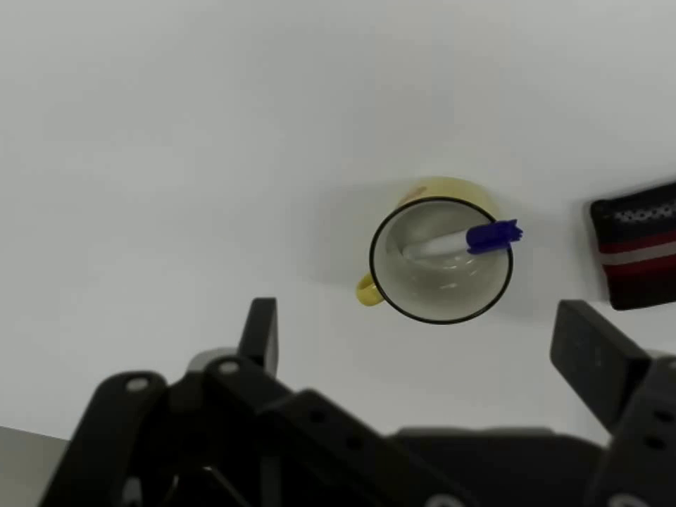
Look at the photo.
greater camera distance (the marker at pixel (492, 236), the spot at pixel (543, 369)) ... The spot at pixel (543, 369)
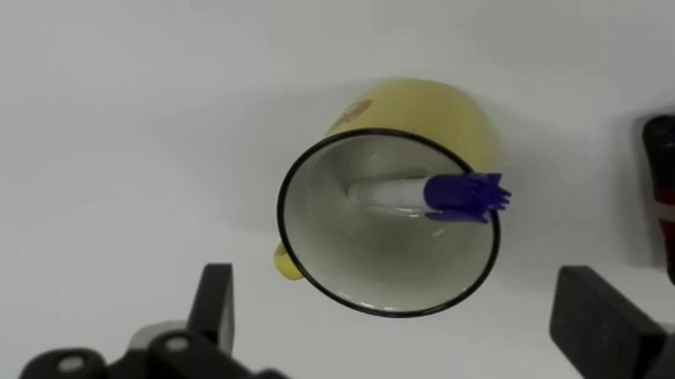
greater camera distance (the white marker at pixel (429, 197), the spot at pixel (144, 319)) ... The spot at pixel (144, 319)
